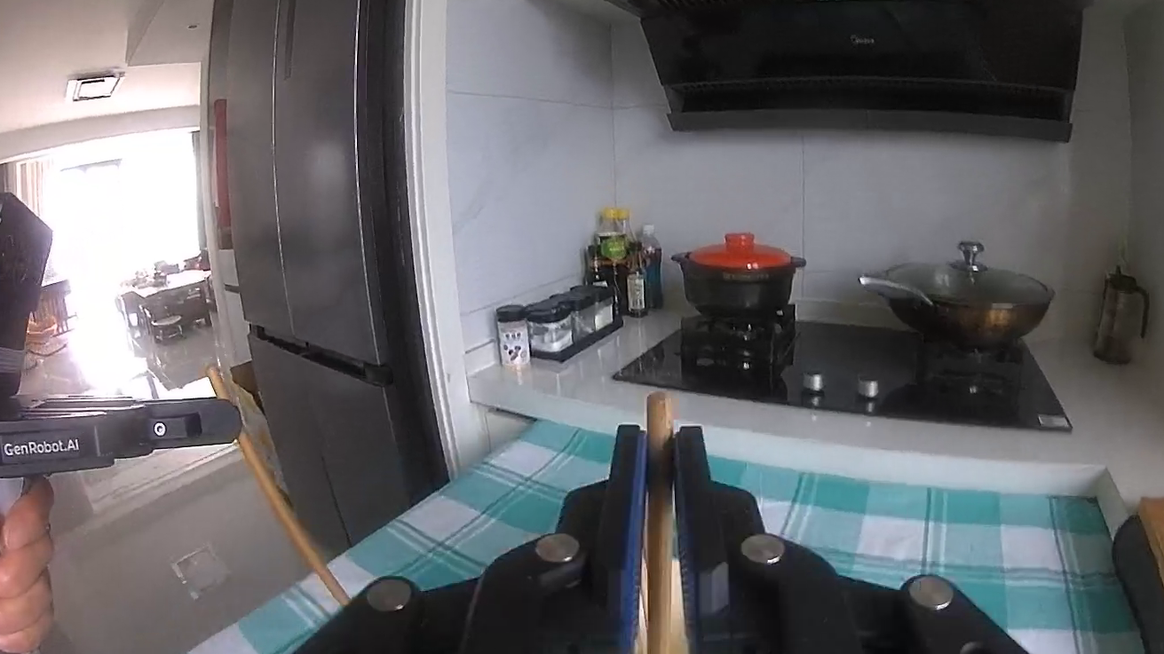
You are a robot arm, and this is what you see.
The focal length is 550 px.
**narrower than 40 cm, the pot @ <741, 276>? (yes/no)**
yes

**What's the depth of the fridge in this frame in cm? Number only.**
108.0

**What's the depth of the pot @ <741, 276> in this frame in cm? Number only.**
93.8

